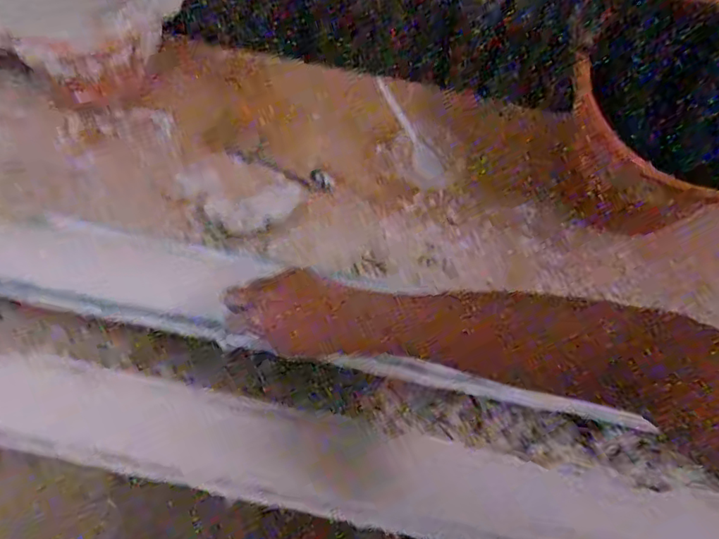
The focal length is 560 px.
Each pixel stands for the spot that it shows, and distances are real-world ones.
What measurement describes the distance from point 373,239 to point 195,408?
32.7cm

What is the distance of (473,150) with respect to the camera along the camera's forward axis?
785 millimetres

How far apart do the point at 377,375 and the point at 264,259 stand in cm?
21.7

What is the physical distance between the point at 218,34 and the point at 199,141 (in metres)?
0.158

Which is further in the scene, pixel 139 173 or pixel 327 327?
pixel 139 173

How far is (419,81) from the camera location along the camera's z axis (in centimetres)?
78.7

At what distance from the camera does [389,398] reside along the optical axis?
0.670 m

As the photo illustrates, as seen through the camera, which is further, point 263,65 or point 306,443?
point 263,65

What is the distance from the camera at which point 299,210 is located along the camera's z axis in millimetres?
786

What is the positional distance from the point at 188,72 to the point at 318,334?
0.445m

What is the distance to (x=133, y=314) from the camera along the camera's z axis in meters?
0.685

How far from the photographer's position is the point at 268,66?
837 millimetres

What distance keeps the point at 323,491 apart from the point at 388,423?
0.105 metres

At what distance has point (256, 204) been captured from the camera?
0.775 meters

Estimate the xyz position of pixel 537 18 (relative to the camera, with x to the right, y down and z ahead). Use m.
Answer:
(0.206, -0.290, 0.647)

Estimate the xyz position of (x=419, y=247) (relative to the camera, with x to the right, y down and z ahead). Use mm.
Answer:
(84, -31, 790)

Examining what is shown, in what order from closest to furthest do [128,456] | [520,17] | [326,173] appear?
[128,456], [520,17], [326,173]

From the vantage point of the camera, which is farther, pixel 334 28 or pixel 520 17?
pixel 334 28

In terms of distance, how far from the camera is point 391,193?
804mm

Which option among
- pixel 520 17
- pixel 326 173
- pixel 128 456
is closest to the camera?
pixel 128 456

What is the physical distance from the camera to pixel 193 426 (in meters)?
0.615

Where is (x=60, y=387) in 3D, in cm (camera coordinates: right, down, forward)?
(-34.1, 13.5, 63.8)

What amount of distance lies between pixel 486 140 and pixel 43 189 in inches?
24.66
